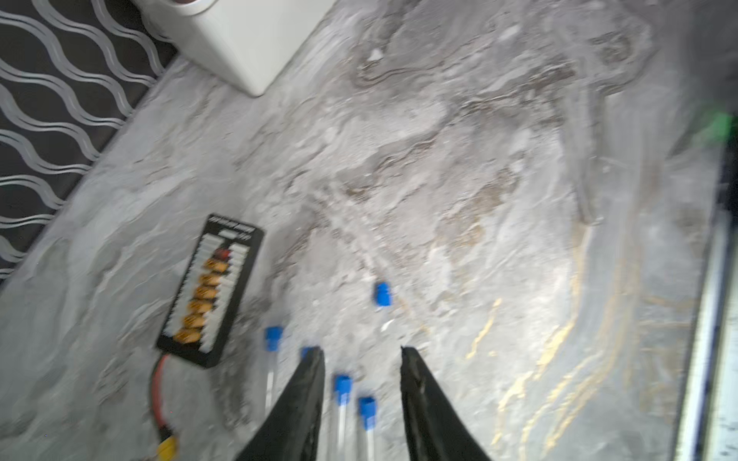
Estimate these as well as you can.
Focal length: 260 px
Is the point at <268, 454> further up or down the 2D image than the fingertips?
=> Down
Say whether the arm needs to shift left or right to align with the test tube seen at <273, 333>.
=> Left
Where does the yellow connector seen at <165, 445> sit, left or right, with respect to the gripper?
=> Left
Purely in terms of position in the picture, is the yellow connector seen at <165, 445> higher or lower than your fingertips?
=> Lower
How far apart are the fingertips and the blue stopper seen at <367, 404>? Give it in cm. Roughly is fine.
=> 18 cm
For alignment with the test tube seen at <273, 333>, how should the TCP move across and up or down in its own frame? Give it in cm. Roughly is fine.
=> Left: 9 cm; down: 13 cm
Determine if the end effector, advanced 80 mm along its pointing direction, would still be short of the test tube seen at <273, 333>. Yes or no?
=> Yes
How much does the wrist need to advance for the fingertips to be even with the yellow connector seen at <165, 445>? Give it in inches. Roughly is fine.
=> 3 in
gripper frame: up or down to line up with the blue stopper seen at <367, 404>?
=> Down
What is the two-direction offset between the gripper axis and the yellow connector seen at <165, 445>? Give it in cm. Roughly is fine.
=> Left: 19 cm; down: 21 cm
